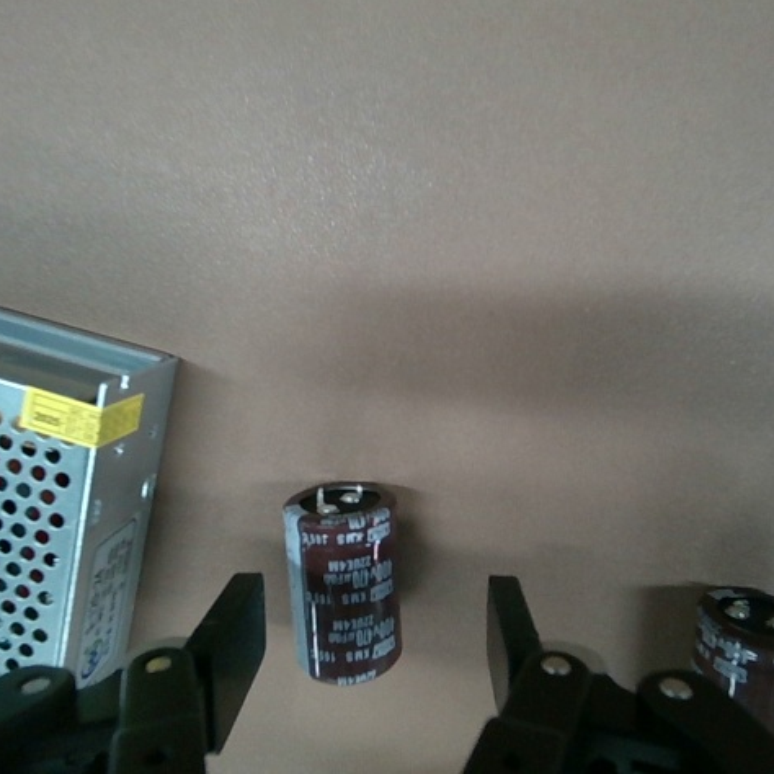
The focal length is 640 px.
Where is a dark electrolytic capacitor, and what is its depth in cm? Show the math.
Location: (345, 583)
Edges: (337, 482), (348, 684)
Size in pixels = √((348 - 337)² + (684 - 482)²) = 202 px
Actual size ≈ 5.2 cm
Distance from the camera = focal length · actual size / size in pixels = 640 · 5.2 / 202 = 16.5 cm
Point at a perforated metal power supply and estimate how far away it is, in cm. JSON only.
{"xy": [0, 547], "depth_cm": 15.5}
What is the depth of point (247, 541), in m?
0.19
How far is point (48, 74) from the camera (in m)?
0.17
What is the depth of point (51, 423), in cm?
14.5
